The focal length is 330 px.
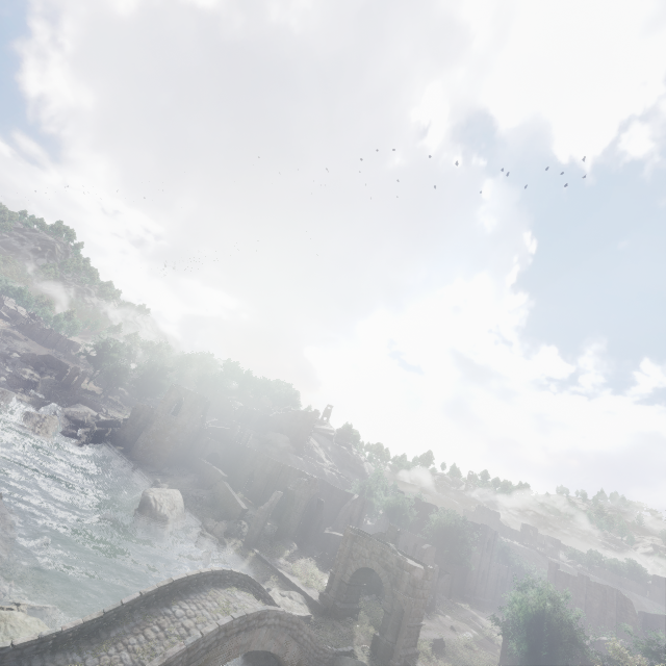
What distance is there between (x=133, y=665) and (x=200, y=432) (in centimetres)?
4114

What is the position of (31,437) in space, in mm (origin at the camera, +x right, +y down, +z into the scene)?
(-36583, 12700, 40438)

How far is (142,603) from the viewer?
49.7ft

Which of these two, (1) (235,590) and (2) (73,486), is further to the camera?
(2) (73,486)

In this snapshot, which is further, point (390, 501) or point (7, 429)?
point (390, 501)

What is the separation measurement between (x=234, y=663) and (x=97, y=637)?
847 centimetres

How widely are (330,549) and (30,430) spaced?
4079 cm

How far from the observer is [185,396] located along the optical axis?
50.6 m

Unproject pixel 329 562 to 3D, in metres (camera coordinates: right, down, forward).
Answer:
(-0.41, 25.56, 37.09)

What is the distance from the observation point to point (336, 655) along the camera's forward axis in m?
20.5

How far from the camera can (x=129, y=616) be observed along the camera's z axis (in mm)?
14500

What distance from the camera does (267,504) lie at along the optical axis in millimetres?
36312

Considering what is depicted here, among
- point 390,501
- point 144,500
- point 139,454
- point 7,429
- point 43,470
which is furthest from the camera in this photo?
point 390,501

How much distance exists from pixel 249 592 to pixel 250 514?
2514cm

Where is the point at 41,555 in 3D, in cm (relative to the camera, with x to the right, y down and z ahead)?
(-1834, 1396, 2092)

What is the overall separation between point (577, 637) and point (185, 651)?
2684 cm

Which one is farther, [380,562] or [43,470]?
[43,470]

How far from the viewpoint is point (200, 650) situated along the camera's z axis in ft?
43.8

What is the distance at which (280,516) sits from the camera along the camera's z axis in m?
46.5

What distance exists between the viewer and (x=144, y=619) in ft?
47.8

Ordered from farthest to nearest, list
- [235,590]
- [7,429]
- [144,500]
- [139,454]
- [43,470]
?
[139,454] → [7,429] → [43,470] → [144,500] → [235,590]

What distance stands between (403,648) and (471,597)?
51.6 metres

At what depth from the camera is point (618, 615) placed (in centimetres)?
5081
